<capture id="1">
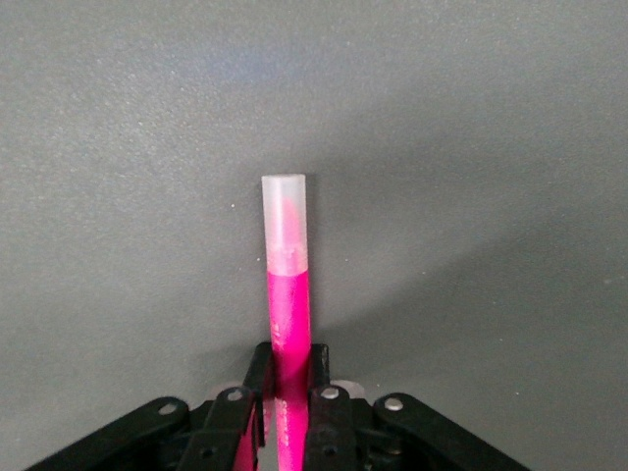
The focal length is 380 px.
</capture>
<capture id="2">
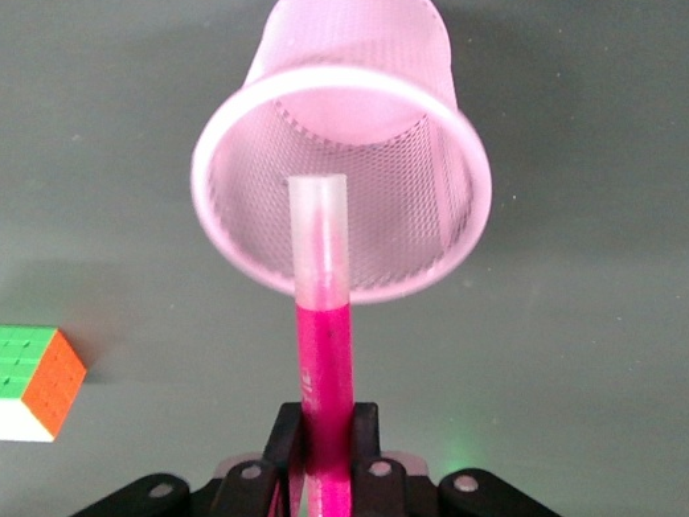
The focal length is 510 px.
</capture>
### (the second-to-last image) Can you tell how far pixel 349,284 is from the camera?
The camera is 15.3 centimeters from pixel 349,284.

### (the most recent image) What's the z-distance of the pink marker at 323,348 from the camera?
Maybe 14.3 centimeters.

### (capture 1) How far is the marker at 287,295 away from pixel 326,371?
Roughly 3.1 centimeters in a straight line.

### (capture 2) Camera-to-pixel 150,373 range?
It's roughly 41.7 centimeters from the lens.

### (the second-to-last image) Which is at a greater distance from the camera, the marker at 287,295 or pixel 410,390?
Pixel 410,390, it's more distant.

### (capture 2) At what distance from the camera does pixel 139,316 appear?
I'd say 36.4 centimeters.

